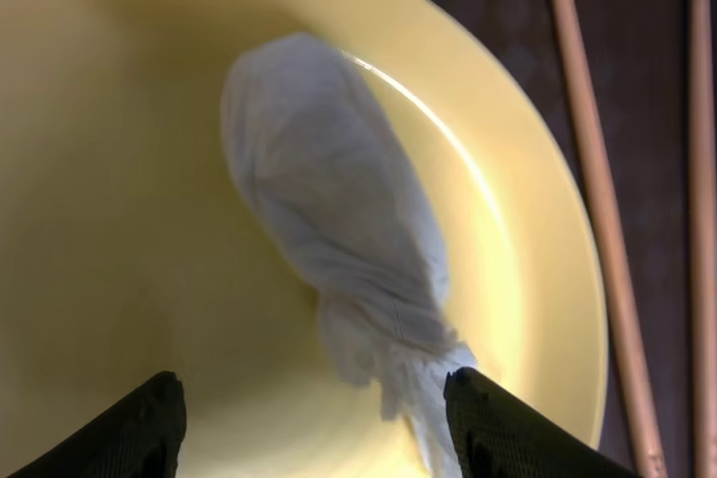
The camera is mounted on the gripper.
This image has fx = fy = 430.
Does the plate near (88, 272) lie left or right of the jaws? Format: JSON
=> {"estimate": "left"}
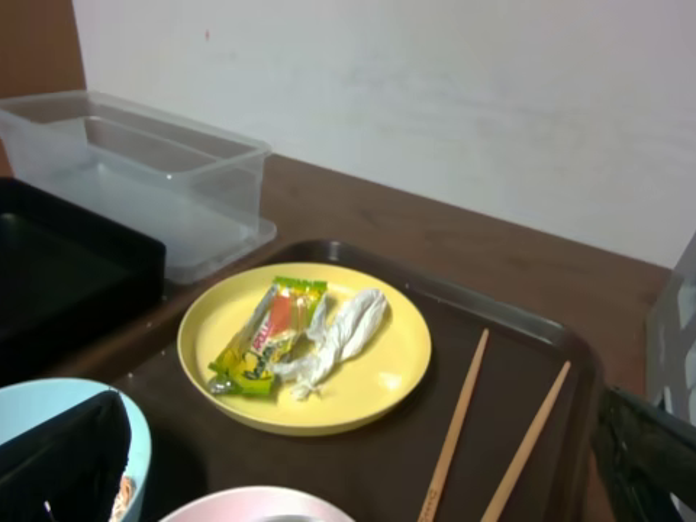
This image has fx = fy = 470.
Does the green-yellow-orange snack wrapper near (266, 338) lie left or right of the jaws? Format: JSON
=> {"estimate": "left"}
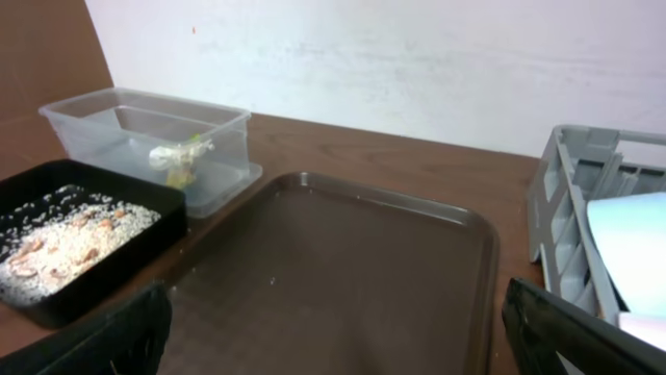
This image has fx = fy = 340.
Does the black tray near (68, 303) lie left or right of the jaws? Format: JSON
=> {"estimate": "left"}
